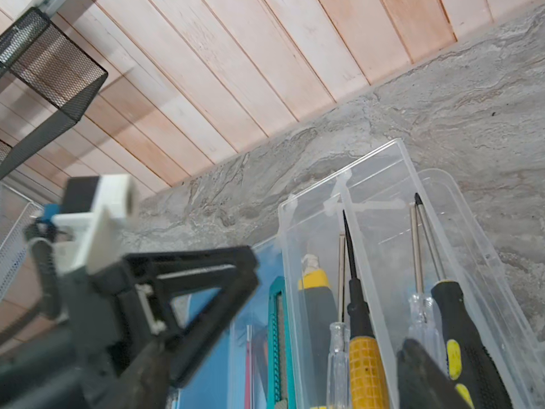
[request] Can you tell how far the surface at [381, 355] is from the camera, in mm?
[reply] 248 mm
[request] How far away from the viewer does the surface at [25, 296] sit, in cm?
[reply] 85.6 cm
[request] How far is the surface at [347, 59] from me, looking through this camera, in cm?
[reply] 56.8 cm
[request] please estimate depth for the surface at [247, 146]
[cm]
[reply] 73.0 cm
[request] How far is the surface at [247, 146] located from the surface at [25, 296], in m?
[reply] 0.578 m
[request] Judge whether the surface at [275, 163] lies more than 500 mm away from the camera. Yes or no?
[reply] yes
